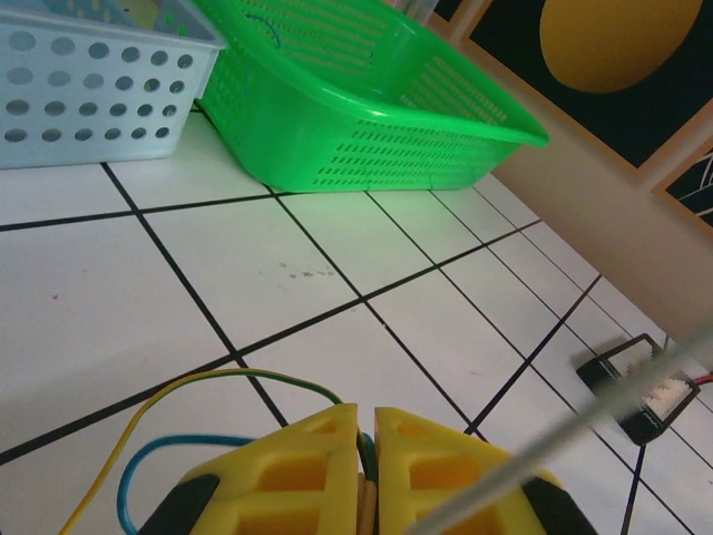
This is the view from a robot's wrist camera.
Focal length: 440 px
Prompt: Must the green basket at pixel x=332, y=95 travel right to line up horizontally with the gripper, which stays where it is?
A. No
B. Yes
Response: B

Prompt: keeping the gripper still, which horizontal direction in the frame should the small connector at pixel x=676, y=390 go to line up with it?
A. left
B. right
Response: A

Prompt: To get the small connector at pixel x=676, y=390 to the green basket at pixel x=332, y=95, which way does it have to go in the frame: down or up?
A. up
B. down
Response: A

